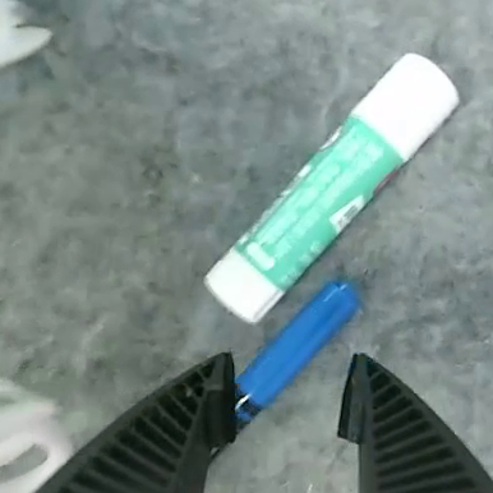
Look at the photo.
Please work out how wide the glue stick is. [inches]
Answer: Roughly 0.7 in
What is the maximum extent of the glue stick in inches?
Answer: Roughly 3.3 in
